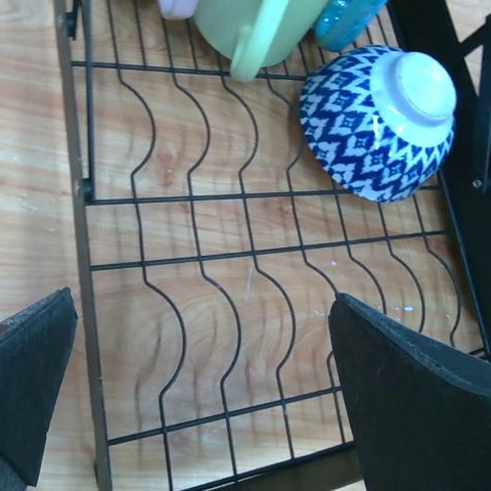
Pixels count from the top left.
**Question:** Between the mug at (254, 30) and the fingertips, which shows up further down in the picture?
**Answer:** the fingertips

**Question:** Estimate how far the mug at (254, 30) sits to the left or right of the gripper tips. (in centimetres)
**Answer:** 2.7 centimetres to the right

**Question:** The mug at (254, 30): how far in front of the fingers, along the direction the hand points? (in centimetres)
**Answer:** 16.7 centimetres

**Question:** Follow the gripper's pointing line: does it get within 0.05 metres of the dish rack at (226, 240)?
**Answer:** no

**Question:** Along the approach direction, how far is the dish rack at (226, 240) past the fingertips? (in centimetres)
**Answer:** 11.0 centimetres

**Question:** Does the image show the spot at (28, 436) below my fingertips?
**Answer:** yes

